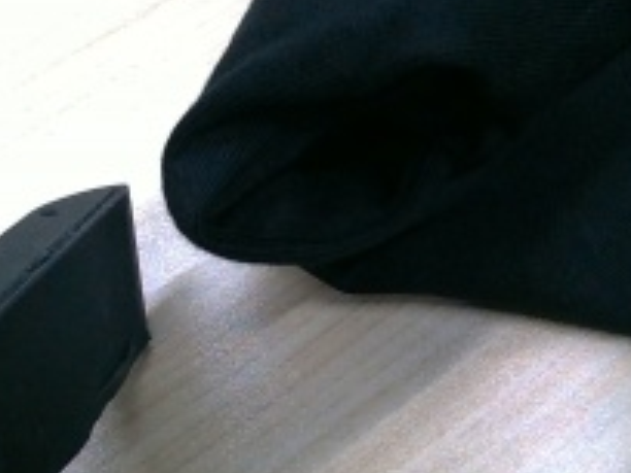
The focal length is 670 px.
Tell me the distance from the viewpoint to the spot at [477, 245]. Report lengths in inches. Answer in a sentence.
The depth is 3.6in.
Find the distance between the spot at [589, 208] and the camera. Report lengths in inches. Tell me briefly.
About 3.7in from the camera.
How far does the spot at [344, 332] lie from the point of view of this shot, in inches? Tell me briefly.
4.0in.
